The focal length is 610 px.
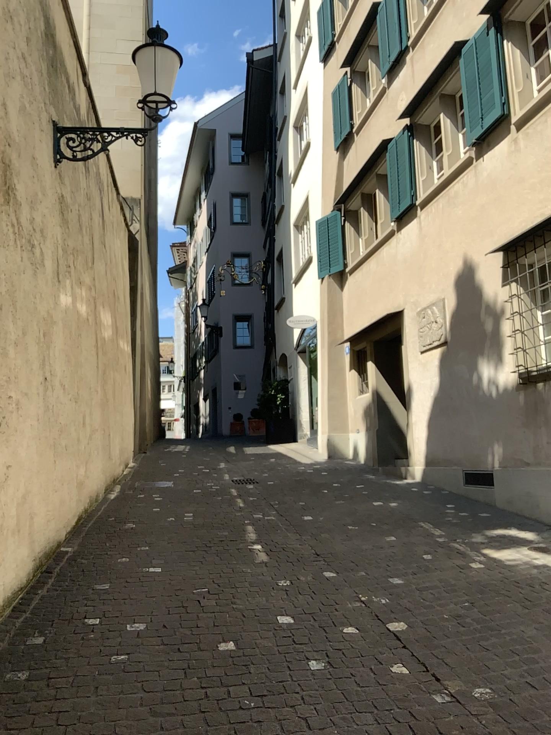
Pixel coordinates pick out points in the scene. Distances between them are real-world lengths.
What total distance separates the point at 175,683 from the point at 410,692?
1112 mm

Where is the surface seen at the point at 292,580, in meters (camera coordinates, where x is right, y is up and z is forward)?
(0.12, -1.54, 4.41)

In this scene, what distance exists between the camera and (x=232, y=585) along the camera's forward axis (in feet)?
14.0

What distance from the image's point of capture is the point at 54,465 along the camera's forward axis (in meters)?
4.70

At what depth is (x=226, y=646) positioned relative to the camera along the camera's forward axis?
332 cm

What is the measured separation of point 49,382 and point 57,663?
221 cm

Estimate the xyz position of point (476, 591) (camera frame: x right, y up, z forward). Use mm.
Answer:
(1350, -1527, 4156)

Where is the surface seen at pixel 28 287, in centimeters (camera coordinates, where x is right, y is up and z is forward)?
(-177, 56, 439)

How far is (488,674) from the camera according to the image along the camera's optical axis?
120 inches

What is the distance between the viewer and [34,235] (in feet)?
14.8

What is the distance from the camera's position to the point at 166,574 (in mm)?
4473

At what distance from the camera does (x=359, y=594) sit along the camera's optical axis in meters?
4.14

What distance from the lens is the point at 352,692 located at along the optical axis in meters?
2.88

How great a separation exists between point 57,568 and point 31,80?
3714 millimetres

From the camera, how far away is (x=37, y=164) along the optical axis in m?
4.69
